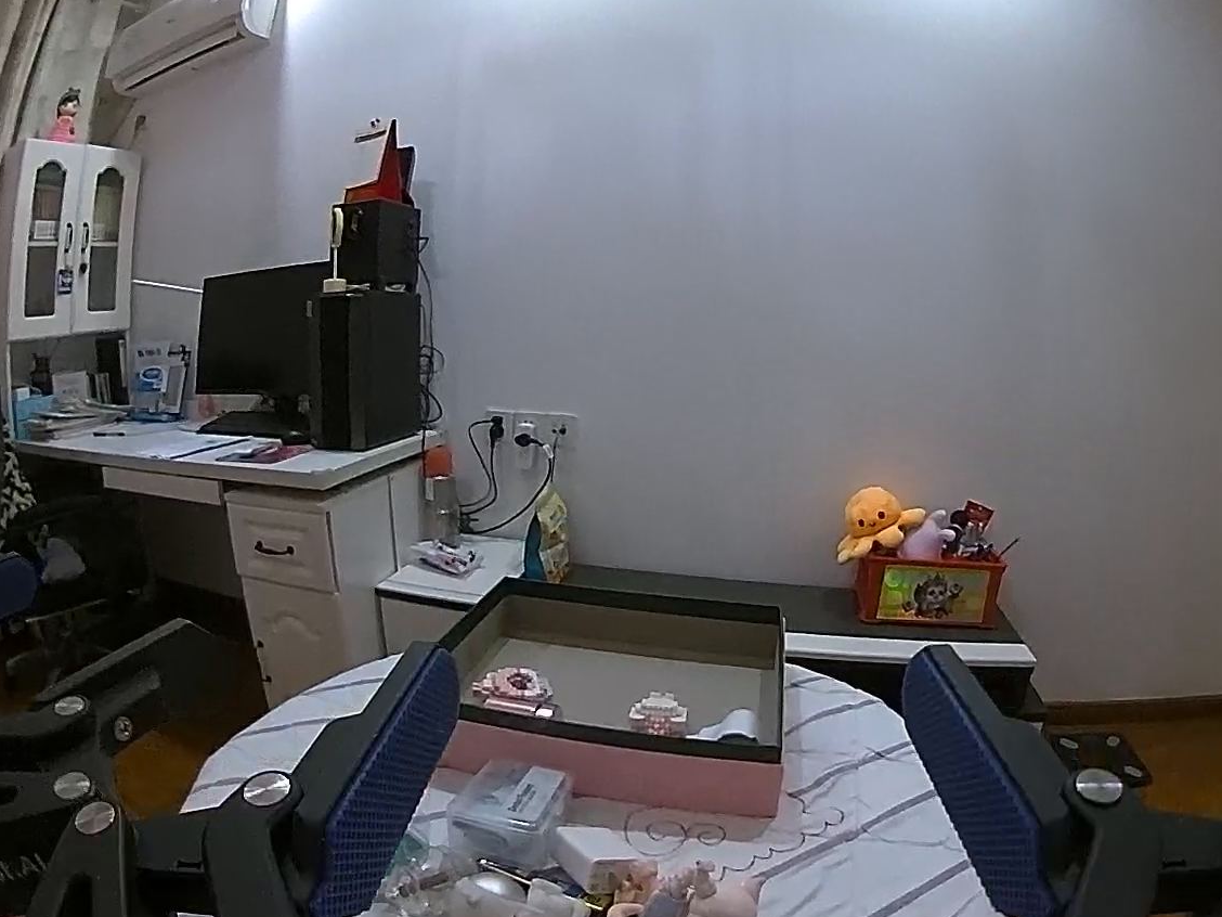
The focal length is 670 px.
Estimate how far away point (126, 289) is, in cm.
177.2
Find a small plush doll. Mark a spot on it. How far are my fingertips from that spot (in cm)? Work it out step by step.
Where the fingertips would meet: at (680, 662), depth ~ 12.9 cm
Small plush doll: at (880, 520), depth ~ 141.6 cm
Forward = object depth - fingertip depth = 141.6 - 12.9 = 128.7 cm
Right of the fingertips ~ 44.8 cm
Down from the fingertips ~ 5.7 cm
Straight-line distance = sqrt(forward**2 + right**2 + down**2) = sqrt(128.7**2 + 44.8**2 + 5.7**2) = 136.4 cm
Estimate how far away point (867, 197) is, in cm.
144.0
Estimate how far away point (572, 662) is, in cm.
59.8
